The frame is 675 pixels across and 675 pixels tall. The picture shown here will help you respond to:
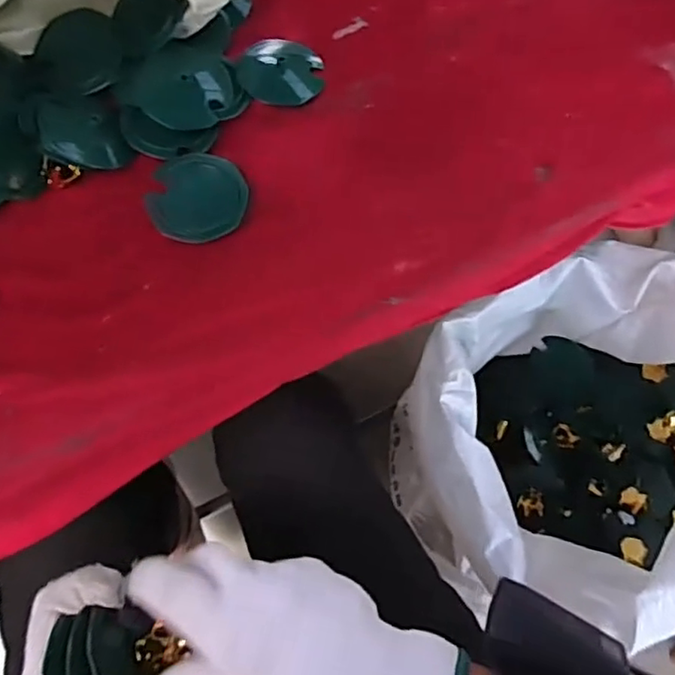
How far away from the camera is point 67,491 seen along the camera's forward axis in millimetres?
439

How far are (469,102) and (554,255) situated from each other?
15.8 centimetres

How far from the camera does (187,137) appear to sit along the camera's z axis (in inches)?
18.84

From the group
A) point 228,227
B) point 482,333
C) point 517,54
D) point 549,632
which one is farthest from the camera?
point 482,333

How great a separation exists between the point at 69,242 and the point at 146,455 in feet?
0.56

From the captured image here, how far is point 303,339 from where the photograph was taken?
1.534 feet

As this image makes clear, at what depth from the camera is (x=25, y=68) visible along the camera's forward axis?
49.5 centimetres

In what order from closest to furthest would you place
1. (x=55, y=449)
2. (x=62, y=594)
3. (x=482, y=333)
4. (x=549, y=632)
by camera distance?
(x=549, y=632)
(x=62, y=594)
(x=55, y=449)
(x=482, y=333)

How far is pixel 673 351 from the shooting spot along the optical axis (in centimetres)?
62.9

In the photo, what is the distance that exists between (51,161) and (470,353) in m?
0.45

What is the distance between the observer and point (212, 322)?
0.46 meters

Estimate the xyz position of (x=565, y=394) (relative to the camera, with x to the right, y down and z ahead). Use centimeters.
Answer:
(27.1, 6.4, 72.7)

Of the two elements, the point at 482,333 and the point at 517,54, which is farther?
the point at 482,333

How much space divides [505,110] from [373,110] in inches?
4.42

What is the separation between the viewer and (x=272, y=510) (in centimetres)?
53.8

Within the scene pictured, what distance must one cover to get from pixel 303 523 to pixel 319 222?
26.1cm

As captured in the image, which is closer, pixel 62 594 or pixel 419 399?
pixel 62 594

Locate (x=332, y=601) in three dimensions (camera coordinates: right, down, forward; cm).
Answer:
(-0.3, 14.2, 34.2)

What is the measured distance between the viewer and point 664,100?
1.639ft

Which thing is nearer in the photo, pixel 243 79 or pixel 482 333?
pixel 243 79

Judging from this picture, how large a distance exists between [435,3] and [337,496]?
0.46 metres

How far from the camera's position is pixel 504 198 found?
469mm

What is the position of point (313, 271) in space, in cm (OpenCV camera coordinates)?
(-1.9, -5.3, 47.0)
